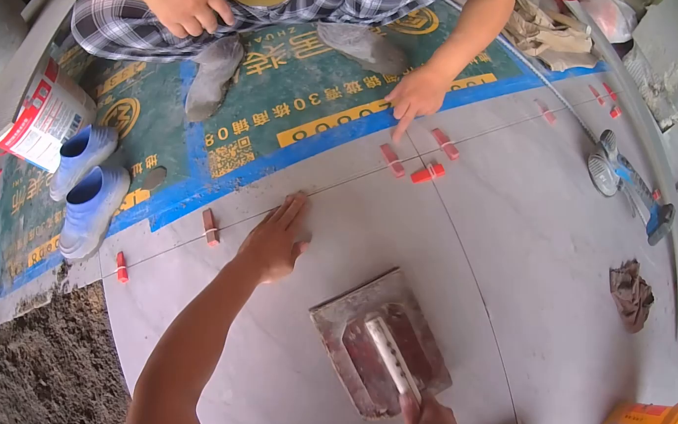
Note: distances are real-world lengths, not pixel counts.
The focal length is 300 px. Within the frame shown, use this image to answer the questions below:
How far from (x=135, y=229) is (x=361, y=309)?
507 millimetres

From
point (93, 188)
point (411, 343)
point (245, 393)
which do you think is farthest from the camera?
point (93, 188)

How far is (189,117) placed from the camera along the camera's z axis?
1.995ft

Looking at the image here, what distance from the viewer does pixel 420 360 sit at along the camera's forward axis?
40.5cm

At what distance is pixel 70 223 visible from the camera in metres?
0.48

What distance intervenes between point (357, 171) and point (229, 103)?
1.104ft

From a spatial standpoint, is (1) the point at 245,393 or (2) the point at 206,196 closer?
(1) the point at 245,393

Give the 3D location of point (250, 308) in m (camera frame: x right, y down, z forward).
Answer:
(-0.154, 0.171, 0.502)

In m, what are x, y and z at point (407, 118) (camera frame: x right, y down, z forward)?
(0.134, -0.179, 0.553)

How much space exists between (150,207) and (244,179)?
0.23 meters

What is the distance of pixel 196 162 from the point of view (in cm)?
59.0

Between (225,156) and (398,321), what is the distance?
18.11 inches

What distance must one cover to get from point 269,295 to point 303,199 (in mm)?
183

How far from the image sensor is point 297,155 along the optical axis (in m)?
0.59

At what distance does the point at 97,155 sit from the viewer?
0.57 metres

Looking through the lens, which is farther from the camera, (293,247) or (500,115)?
(500,115)

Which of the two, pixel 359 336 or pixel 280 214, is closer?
pixel 359 336

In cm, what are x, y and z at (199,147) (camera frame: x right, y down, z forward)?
(-30.2, -14.3, 60.2)

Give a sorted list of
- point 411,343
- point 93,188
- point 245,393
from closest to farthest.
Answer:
point 411,343 < point 245,393 < point 93,188

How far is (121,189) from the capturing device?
559 mm

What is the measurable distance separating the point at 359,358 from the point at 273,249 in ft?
0.72

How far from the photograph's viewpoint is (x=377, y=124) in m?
0.60

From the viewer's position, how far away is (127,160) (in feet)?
2.00
